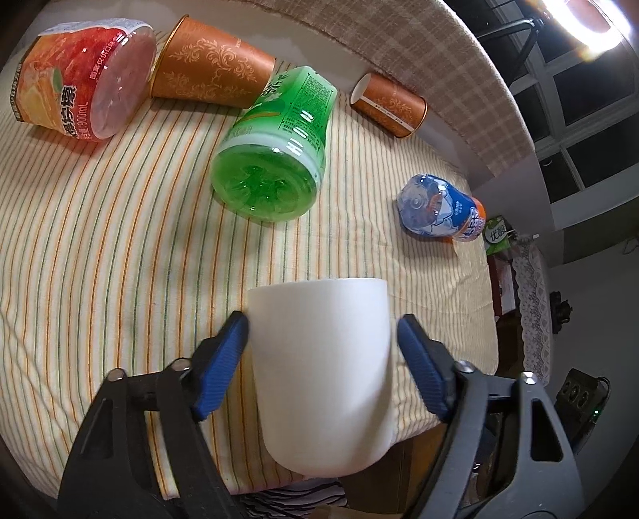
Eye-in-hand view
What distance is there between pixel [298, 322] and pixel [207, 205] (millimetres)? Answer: Approx. 102 mm.
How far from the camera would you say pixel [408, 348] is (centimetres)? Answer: Approx. 9.6 cm.
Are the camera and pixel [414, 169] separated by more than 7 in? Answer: Yes.
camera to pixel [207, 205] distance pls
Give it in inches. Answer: Approx. 5.7 in.
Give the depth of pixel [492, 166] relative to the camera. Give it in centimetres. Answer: Approx. 40.3 cm.
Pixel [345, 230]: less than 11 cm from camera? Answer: No.
